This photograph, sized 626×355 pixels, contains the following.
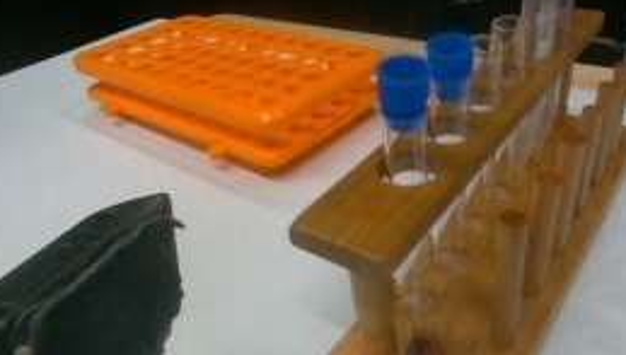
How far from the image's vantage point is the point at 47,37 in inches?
46.36

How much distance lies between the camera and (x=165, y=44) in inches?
18.11

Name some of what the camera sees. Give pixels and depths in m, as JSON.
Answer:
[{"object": "orange tube rack", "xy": [235, 78], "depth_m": 0.378}, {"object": "wooden rack", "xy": [484, 242], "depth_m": 0.242}]

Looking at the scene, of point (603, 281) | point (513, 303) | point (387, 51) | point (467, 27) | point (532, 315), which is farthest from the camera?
point (467, 27)

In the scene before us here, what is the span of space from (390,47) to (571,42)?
334 millimetres

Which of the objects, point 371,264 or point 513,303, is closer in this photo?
point 371,264

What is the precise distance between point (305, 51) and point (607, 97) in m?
0.227

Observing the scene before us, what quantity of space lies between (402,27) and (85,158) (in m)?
1.387

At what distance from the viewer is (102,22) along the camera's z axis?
1.291m

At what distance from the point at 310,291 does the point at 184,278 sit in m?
0.068

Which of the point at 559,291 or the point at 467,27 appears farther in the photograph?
the point at 467,27

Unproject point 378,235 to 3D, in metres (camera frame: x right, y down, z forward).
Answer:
(0.019, 0.017, 0.151)

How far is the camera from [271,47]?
421mm

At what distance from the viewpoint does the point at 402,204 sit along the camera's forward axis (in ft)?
0.530

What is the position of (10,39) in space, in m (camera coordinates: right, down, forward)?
(-0.585, -0.270, 1.110)

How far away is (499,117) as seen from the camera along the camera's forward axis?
7.88 inches

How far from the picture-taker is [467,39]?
0.559 feet

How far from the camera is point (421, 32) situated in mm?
1636
